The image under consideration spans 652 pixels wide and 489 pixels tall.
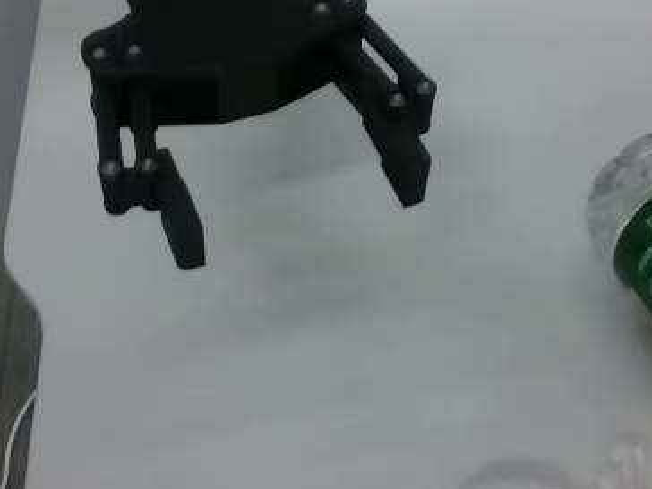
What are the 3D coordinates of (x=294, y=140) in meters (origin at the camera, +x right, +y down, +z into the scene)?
(-0.015, -0.048, 0.502)

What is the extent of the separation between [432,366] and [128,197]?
137 millimetres

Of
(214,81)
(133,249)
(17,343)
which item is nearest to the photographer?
(214,81)

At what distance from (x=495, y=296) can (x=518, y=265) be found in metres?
0.017

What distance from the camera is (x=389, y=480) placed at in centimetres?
37.4

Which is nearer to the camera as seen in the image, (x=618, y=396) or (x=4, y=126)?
(x=618, y=396)

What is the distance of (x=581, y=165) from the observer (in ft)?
1.480

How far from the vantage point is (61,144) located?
0.539 metres

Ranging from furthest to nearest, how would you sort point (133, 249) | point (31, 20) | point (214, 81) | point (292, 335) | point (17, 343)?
point (17, 343), point (31, 20), point (133, 249), point (292, 335), point (214, 81)

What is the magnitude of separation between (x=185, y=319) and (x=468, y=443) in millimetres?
131

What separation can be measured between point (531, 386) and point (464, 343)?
3.1 cm

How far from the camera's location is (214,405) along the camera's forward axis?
41.2 centimetres

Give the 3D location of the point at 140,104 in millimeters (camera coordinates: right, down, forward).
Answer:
(-56, -42, 325)

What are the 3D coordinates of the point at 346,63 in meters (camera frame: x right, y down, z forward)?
(0.006, -0.057, 0.339)

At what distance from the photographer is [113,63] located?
0.320 meters

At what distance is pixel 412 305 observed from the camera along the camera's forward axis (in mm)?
422

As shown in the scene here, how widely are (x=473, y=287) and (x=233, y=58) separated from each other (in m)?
0.149

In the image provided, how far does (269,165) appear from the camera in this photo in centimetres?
49.4

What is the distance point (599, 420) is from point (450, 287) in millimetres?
81

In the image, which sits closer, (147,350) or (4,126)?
(147,350)

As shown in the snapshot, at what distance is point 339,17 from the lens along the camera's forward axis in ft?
1.092

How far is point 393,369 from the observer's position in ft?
1.326
